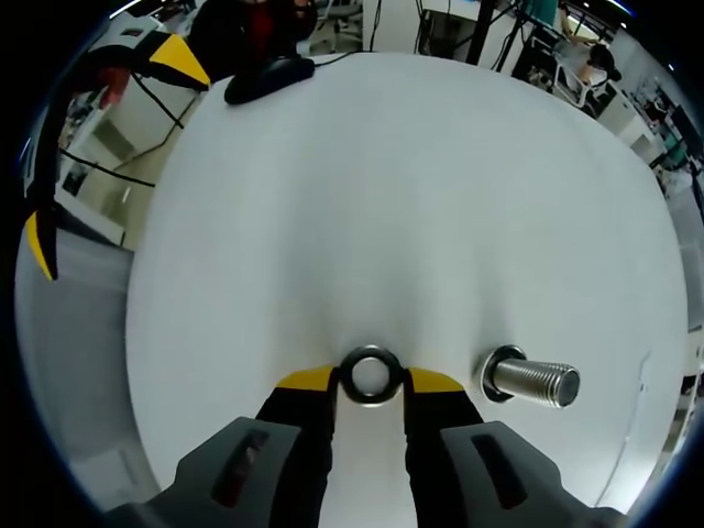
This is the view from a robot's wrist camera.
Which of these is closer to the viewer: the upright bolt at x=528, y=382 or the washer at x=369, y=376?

upright bolt

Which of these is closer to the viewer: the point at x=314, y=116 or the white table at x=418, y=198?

white table at x=418, y=198

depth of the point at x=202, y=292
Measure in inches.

5.3

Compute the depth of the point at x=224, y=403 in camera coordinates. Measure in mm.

115

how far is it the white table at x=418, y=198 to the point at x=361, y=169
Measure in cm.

4.6

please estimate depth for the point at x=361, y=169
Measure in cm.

15.7

